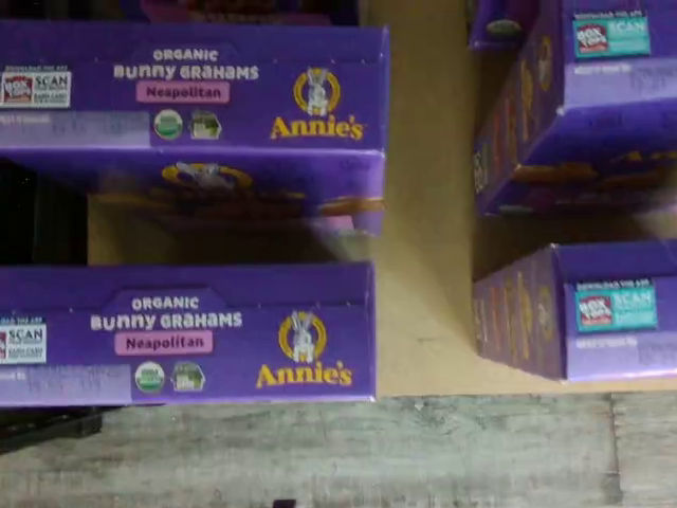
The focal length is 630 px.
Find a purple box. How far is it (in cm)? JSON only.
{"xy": [116, 336], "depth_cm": 20.9}
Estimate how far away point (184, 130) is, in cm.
21.5
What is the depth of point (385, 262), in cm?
41.1
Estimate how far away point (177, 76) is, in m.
0.216
